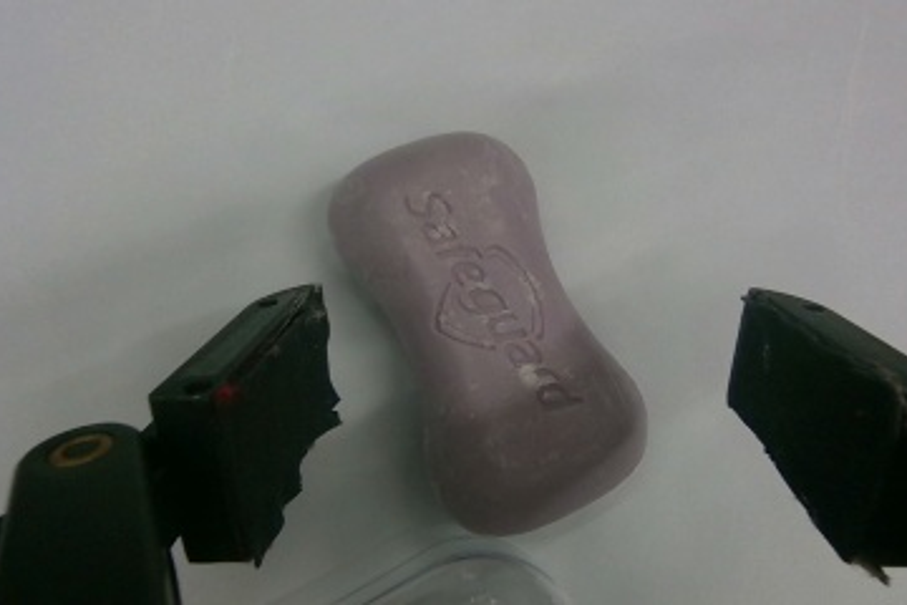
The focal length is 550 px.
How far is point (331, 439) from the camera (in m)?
0.138
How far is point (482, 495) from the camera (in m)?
0.114
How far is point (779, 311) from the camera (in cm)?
8.8
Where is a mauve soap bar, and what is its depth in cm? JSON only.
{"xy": [535, 409], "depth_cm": 11.4}
